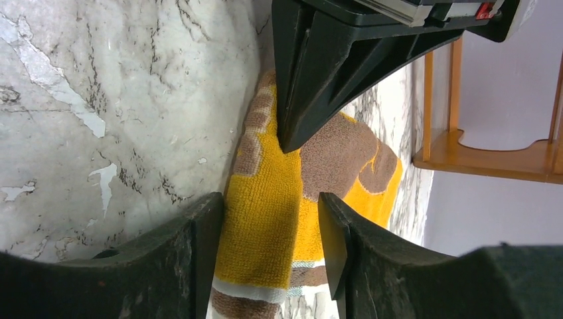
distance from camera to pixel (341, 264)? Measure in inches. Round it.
Close to 4 inches.
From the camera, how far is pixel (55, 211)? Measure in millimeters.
Its depth is about 100 millimeters.
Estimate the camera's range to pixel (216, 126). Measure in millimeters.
149 millimeters, roughly.
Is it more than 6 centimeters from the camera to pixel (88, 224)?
Yep
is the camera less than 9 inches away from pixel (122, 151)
Yep
